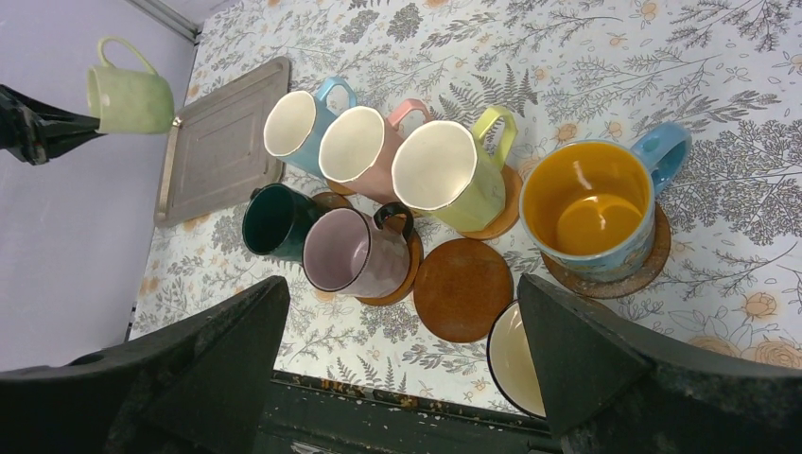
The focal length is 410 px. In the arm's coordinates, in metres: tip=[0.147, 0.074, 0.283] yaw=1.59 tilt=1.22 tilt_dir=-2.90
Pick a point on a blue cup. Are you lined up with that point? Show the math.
Blue cup: at (299, 122)
Going straight down, the gripper lands at: (561, 323)
Gap right in the image ≈ -0.246 m
Gap up in the image ≈ 0.232 m
Image right, in the arm's axes = (cos(yaw), sin(yaw)) = (cos(1.59), sin(1.59)) = (-0.019, 1.000)
Image up, in the arm's axes = (-sin(yaw), cos(yaw)) = (-1.000, -0.019)
Move = gap right × image right + gap up × image up = -0.246 × (-0.019, 1.000) + 0.232 × (-1.000, -0.019) = (-0.227, -0.250) m
Goal = tip + move = (0.147, 0.074) + (-0.227, -0.250) = (-0.080, -0.176) m
Distance to move = √((-0.227)² + (-0.250)²) = 0.338 m
Lined up (within 0.02 m)? 0.338 ≥ 0.02, so no
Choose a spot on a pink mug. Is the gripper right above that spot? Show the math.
Pink mug: at (355, 254)
Going straight down, the gripper lands at: (561, 323)
Gap right in the image ≈ -0.224 m
Gap up in the image ≈ 0.088 m
Image right, in the arm's axes = (cos(yaw), sin(yaw)) = (cos(1.59), sin(1.59)) = (-0.019, 1.000)
Image up, in the arm's axes = (-sin(yaw), cos(yaw)) = (-1.000, -0.019)
Move = gap right × image right + gap up × image up = -0.224 × (-0.019, 1.000) + 0.088 × (-1.000, -0.019) = (-0.084, -0.226) m
Goal = tip + move = (0.147, 0.074) + (-0.084, -0.226) = (0.063, -0.152) m
Distance to move = √((-0.084)² + (-0.226)²) = 0.241 m
Lined up (within 0.02 m)? 0.241 ≥ 0.02, so no
